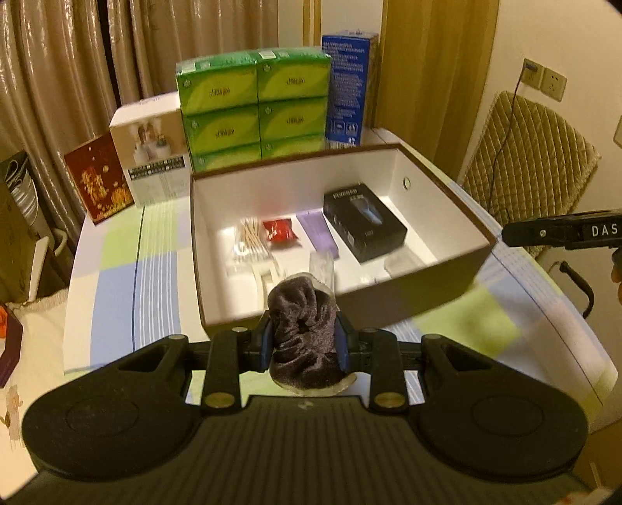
The depth of the white storage box @ column 459, row 268 is 11.8 inches.
The depth of the spot at pixel column 425, row 45 is 23.8 inches.
The depth of the spot at pixel column 116, row 297 is 14.3 inches.
The depth of the soft bagged brown scrunchie @ column 305, row 334 is 5.1 inches.
The depth of the spot at pixel column 466, row 294 is 15.0 inches.
The depth of the spot at pixel column 353, row 351 is 3.8 inches.
